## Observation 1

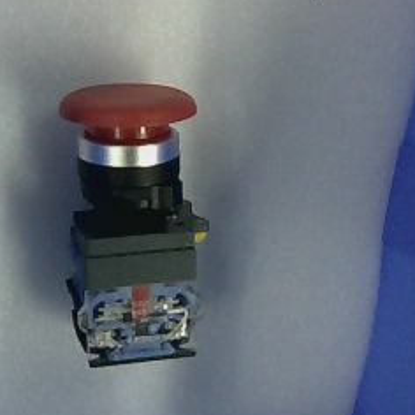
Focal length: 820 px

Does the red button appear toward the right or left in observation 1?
Left
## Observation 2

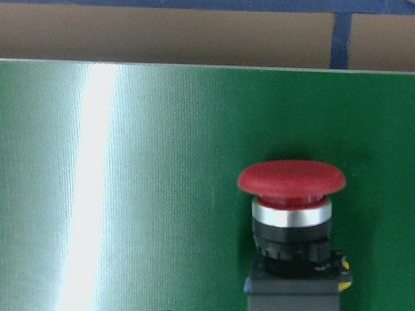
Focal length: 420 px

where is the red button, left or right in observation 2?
Right
